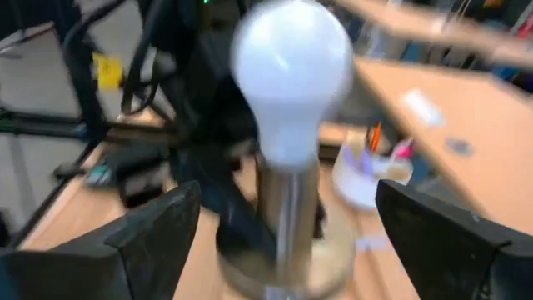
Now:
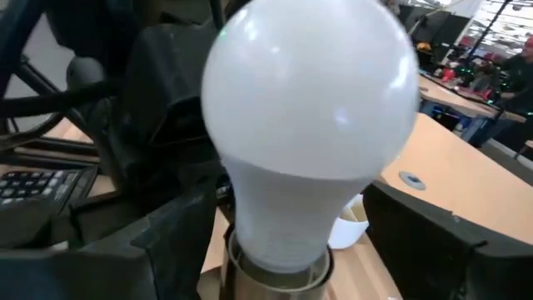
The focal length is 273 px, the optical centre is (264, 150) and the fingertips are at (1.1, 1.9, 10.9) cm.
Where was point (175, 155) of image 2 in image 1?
[225, 110]
